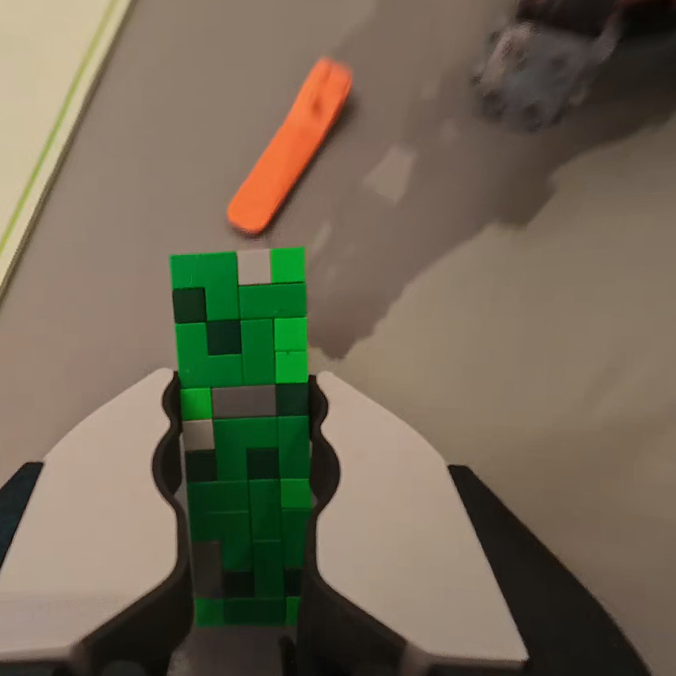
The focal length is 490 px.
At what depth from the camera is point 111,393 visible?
0.155m

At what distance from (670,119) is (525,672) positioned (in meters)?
0.244

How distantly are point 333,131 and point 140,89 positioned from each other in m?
0.077

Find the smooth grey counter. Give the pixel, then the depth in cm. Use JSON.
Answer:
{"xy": [545, 395], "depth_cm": 19.0}

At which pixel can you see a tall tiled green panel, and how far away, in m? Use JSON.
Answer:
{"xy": [243, 433], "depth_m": 0.117}

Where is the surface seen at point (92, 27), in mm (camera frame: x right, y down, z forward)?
(-100, -122, 199)

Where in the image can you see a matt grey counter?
[482, 458]

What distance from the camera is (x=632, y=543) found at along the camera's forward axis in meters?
0.178

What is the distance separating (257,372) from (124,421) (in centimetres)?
3.5

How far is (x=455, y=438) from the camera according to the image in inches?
6.98

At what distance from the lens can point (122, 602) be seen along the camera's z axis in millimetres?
58

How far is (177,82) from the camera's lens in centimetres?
20.1

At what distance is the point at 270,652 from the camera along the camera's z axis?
140mm

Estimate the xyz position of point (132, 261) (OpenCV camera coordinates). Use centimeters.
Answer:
(-7.6, -2.7, 17.3)

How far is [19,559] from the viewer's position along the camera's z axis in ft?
0.202

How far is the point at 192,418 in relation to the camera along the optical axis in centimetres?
11.5

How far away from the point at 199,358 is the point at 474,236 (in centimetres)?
12.8
